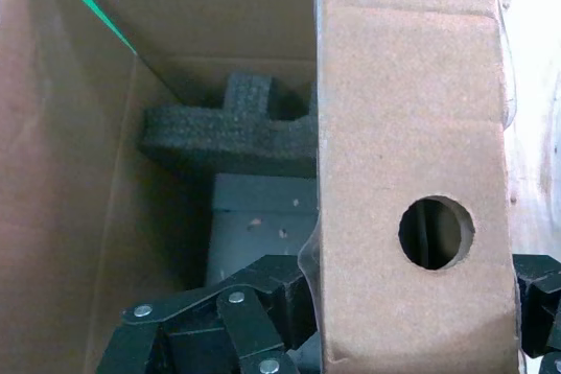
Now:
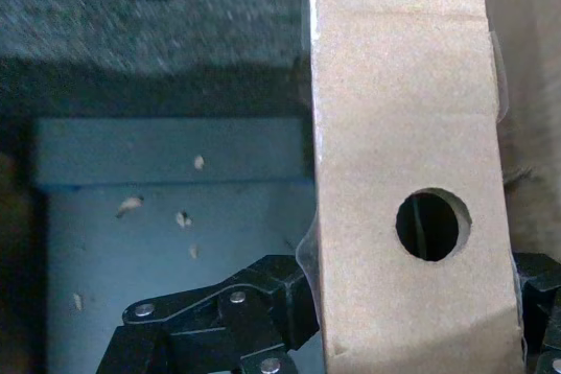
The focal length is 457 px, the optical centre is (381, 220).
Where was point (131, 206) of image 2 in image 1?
[255, 223]
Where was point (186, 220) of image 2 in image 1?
[284, 234]
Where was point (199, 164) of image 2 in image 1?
[295, 203]
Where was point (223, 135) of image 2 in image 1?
[311, 188]
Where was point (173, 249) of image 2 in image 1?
[276, 250]
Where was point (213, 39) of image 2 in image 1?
[312, 144]
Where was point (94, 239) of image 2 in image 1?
[234, 240]
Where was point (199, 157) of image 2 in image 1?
[296, 199]
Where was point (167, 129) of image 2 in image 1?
[281, 182]
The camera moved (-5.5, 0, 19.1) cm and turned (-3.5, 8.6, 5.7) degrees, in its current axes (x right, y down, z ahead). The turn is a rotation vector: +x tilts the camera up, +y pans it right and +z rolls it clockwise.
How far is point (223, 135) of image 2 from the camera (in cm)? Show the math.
Same point in image 1: (311, 188)
Lens distortion: small
With the camera's turn undone = (311, 188) rotated by (3.5, -8.6, -5.7) degrees = (234, 169)
Parallax in y = 169 - 135 = 34 px
Pixels from centre = 169 - 220 = -51 px
Depth = (focal length * move down - pixels from centre * move ahead) / parallax = (457 * 0 - (-51) * 19.1) / 34 = (0 - (-974.1)) / 34 = 974.1 / 34 = 28.7 cm
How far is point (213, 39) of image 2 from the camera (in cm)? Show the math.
Same point in image 1: (312, 144)
Lens distortion: small
With the camera's turn undone = (312, 144) rotated by (3.5, -8.6, -5.7) degrees = (229, 123)
Parallax in y = 123 - 39 = 84 px
Pixels from centre = 123 - 220 = -97 px
Depth = (focal length * move down - pixels from centre * move ahead) / parallax = (457 * 0 - (-97) * 19.1) / 84 = (0 - (-1852.7)) / 84 = 1852.7 / 84 = 22.1 cm
